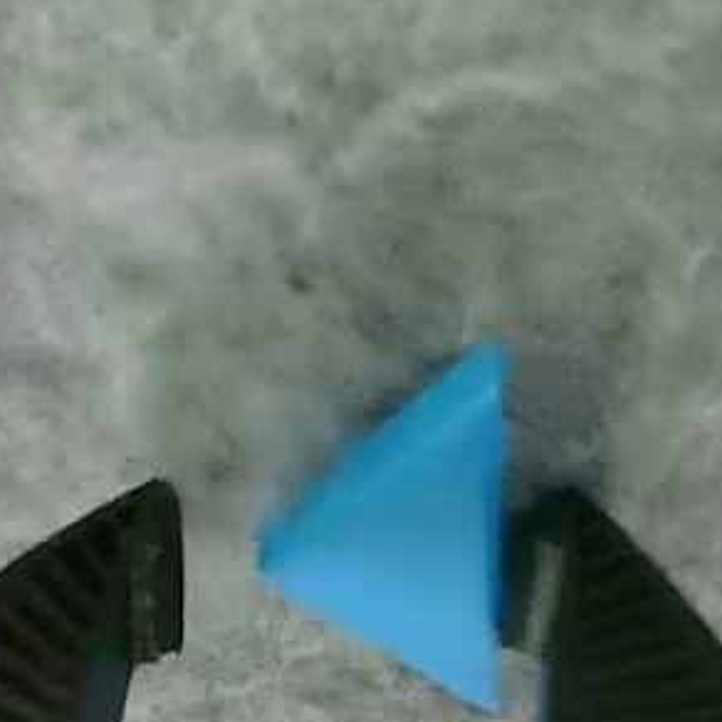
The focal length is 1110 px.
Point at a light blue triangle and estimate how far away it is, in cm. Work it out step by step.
Pixel: (406, 537)
Edges: (268, 522), (503, 526)
Span in pixels = √((503 - 268)² + (526 - 522)²) = 235 px
Actual span ≈ 2.5 cm
Depth = focal length · actual span / span in pixels = 1110 · 2.5 / 235 = 11.8 cm
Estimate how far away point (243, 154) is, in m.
0.098
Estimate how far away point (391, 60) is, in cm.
9.2
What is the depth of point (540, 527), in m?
0.113
